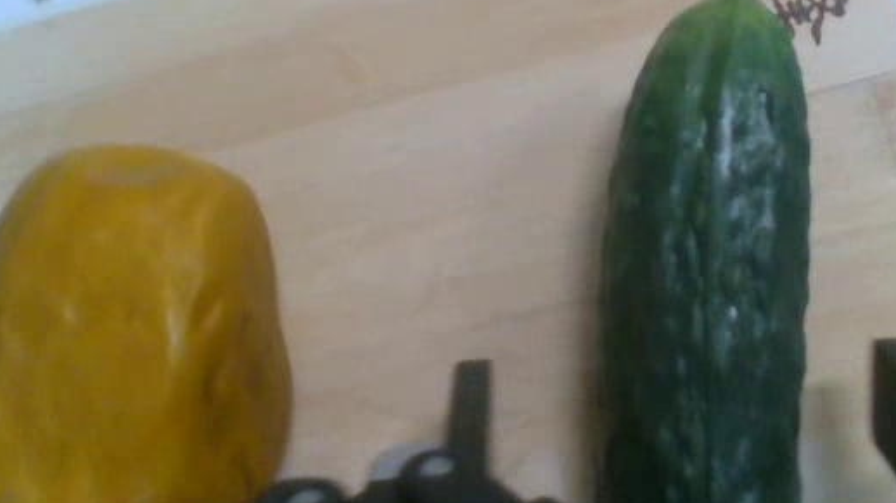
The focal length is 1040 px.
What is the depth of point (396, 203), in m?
0.249
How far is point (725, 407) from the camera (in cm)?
18.4
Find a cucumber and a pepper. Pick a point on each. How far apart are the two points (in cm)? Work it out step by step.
Cucumber: at (706, 310), depth ≈ 18.7 cm
Pepper: at (109, 369), depth ≈ 19.2 cm
Gap across the image ≈ 10.8 cm
Depth gap = 19.2 - 18.7 = 0.5 cm
Distance = sqrt(gap across the image^2 + depth gap^2) = sqrt(10.8^2 + 0.5^2) = 10.8 cm
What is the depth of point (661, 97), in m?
0.198
